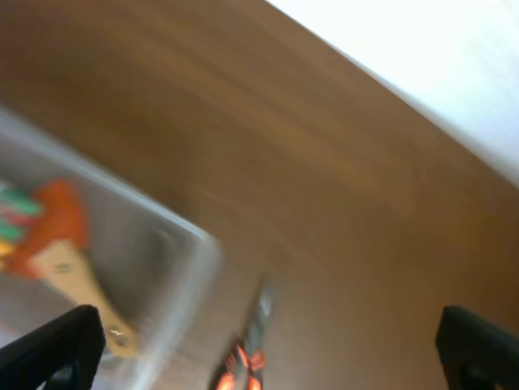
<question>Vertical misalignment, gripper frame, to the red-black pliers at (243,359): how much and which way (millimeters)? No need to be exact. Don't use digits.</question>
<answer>two hundred fifty-six millimetres down</answer>
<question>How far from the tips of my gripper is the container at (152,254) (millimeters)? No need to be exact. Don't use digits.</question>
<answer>three hundred one millimetres</answer>
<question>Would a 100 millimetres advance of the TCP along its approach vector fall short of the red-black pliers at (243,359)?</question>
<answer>yes</answer>
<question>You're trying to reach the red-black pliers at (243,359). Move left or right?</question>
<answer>left</answer>
